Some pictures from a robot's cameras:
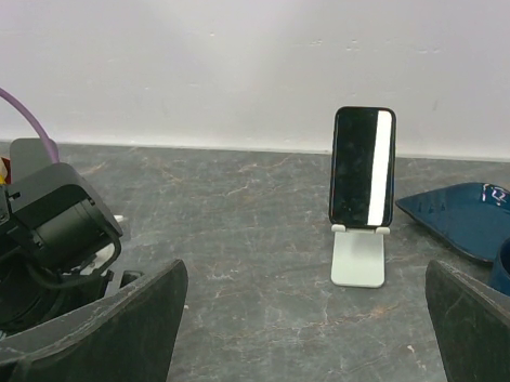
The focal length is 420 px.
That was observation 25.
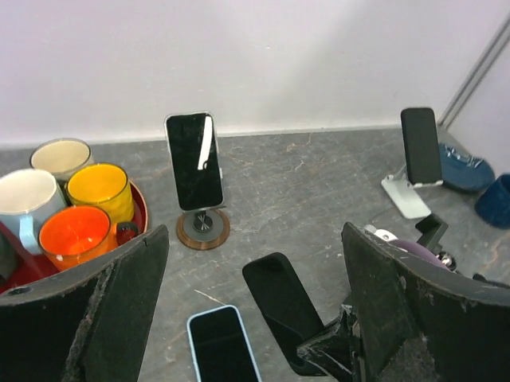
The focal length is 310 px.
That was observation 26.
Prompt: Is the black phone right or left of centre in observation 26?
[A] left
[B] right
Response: B

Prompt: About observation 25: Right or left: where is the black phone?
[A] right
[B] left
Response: A

